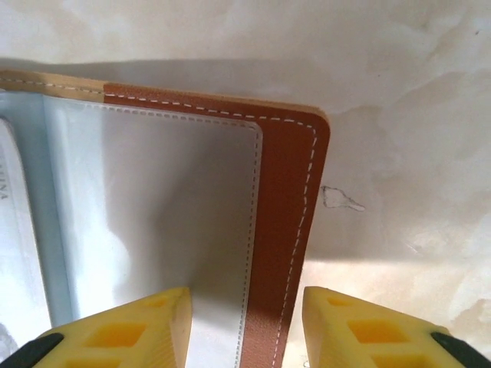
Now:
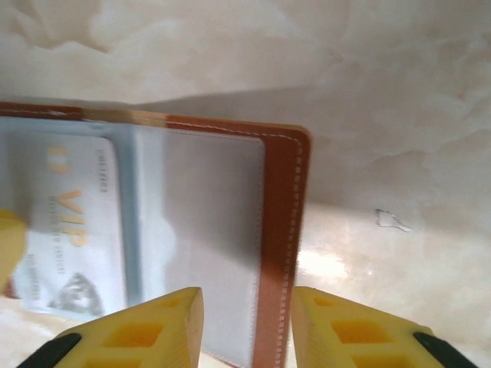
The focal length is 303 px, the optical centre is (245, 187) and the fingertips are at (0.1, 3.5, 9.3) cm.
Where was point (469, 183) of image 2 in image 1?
[435, 145]
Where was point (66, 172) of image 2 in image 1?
out of view
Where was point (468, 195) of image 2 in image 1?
[433, 161]
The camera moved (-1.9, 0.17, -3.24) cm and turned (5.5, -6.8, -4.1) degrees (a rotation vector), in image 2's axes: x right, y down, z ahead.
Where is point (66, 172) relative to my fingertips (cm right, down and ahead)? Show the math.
In image 1: out of view, so can't triangulate
Depth by eye ≈ 12.8 cm
Right of the camera = (x - centre x) × depth / focal length = (66 - 245) × 12.8 / 303 = -7.6 cm
Down from the camera = (y - centre y) × depth / focal length = (172 - 187) × 12.8 / 303 = -0.6 cm
Offset = (right, down, depth) - fingertips = (-7.6, -0.6, 12.8) - (0.1, 3.5, 9.3) = (-7.7, -4.1, 3.5) cm
Is that point where the fingertips would close? no
